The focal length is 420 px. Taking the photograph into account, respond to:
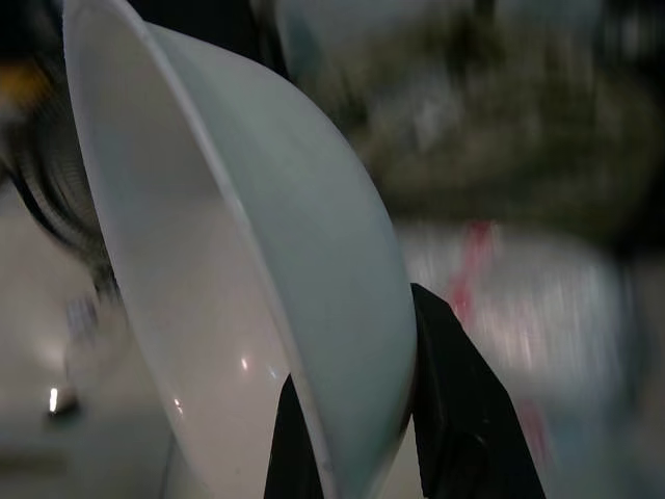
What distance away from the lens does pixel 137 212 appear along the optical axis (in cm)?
18.0

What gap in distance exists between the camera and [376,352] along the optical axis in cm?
6.5

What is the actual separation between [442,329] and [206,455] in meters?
0.14

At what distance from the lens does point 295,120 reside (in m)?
0.08

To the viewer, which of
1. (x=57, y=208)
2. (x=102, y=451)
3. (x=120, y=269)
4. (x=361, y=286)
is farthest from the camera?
(x=102, y=451)

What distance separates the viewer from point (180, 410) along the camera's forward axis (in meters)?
0.18

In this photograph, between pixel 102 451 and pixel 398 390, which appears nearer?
pixel 398 390

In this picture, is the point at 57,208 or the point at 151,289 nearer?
the point at 151,289

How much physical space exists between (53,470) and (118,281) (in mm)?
923

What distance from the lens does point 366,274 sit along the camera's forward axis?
0.07m

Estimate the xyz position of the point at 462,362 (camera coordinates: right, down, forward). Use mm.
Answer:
(22, 19, 71)

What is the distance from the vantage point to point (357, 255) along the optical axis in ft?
0.22

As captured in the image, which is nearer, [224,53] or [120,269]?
[224,53]

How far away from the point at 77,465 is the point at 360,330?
1.04 meters

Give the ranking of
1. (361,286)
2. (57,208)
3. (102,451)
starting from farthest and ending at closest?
(102,451) > (57,208) > (361,286)

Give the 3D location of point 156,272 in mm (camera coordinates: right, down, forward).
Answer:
(-78, 12, 188)

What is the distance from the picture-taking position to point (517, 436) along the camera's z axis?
0.07m

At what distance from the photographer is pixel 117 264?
0.19m

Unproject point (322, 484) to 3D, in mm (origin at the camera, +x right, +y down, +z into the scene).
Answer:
(-1, 33, 59)

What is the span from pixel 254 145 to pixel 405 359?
4.2 centimetres

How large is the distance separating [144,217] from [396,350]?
0.15 m

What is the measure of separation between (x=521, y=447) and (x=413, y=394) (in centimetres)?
1.8

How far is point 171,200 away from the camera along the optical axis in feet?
0.59
